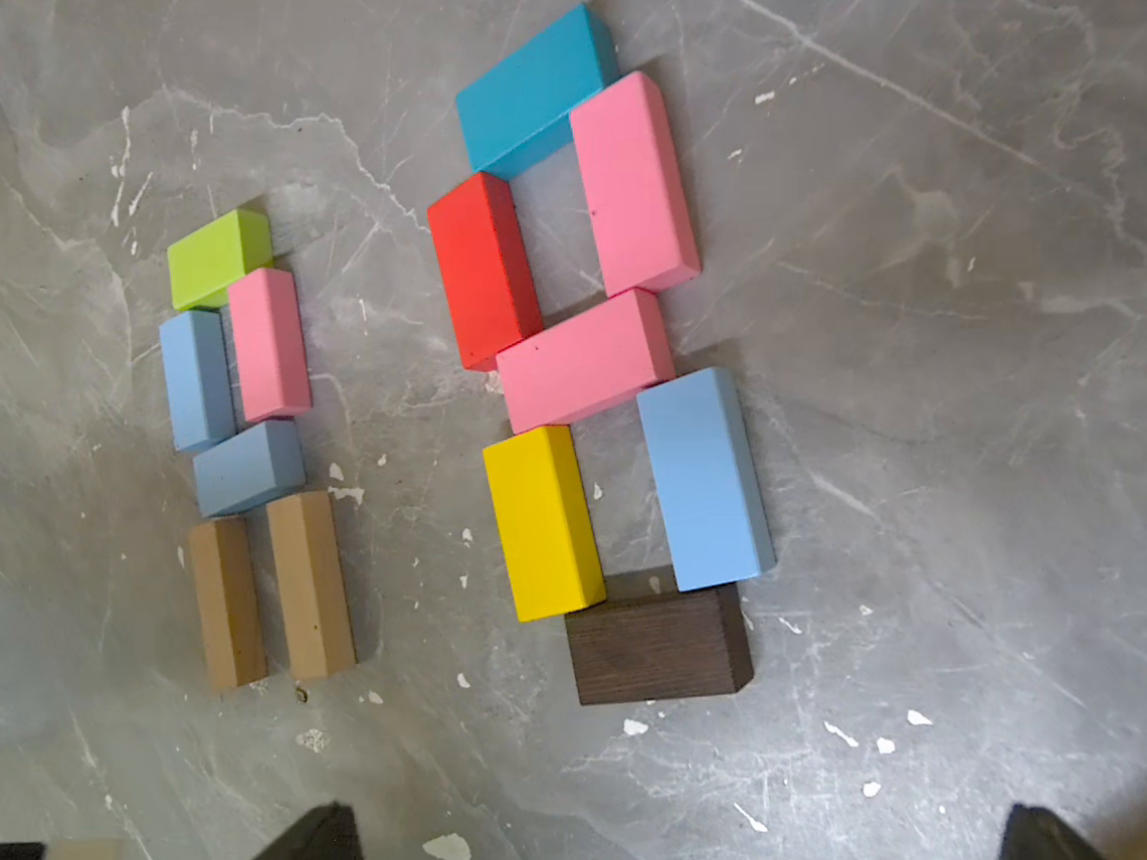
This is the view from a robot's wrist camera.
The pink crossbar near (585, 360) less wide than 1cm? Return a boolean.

false

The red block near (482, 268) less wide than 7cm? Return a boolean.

true

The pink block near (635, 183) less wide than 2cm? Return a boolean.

false

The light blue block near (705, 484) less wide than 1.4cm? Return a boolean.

false

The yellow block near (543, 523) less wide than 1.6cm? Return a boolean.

false

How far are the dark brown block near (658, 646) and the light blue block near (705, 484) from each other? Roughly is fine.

about 5cm

